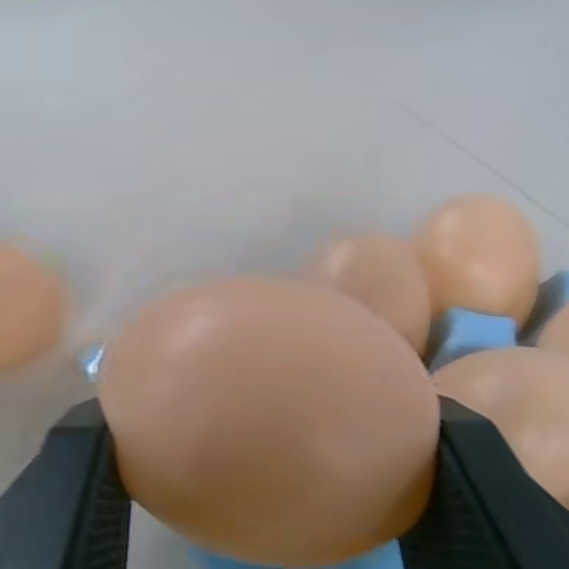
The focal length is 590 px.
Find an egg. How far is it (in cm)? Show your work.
Location: (270, 411)
Endpoints: (104, 409), (437, 435)
Span in pixels = sqrt((437 - 104)^2 + (435 - 409)^2) = 334 px
Real span ≈ 4.4 cm
Depth = focal length * real span / span in pixels = 590 * 4.4 / 334 = 7.8 cm
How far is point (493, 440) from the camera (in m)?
0.075
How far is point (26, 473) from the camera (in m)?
0.071
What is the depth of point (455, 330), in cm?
17.8
